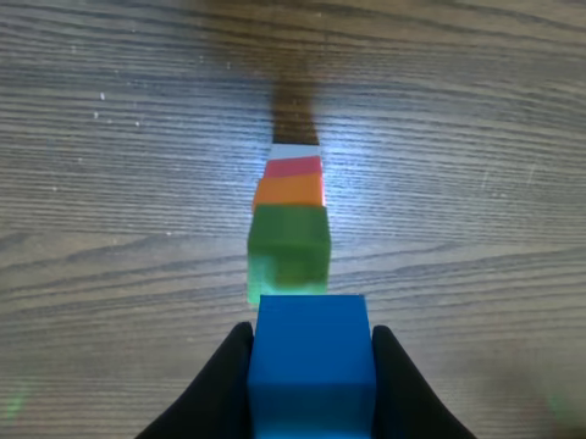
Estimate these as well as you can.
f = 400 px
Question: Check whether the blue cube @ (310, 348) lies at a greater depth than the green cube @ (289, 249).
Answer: No.

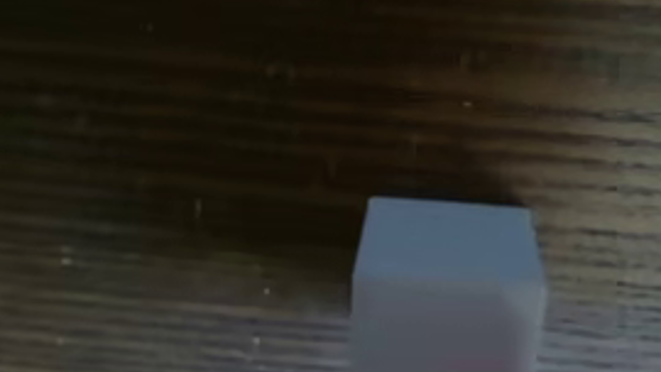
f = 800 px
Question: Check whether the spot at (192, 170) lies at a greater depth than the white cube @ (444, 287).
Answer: Yes.

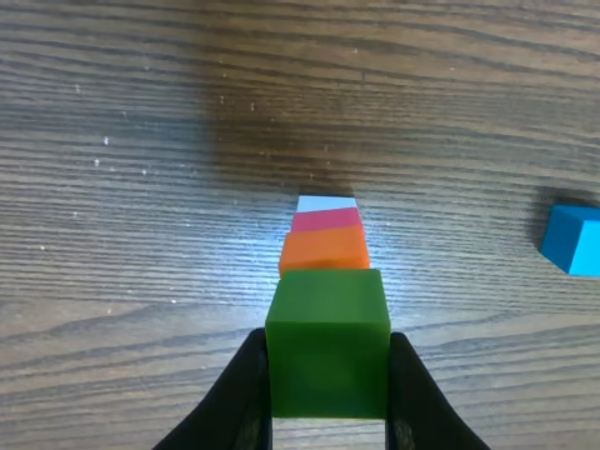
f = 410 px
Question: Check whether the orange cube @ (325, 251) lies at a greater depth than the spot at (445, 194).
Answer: No.

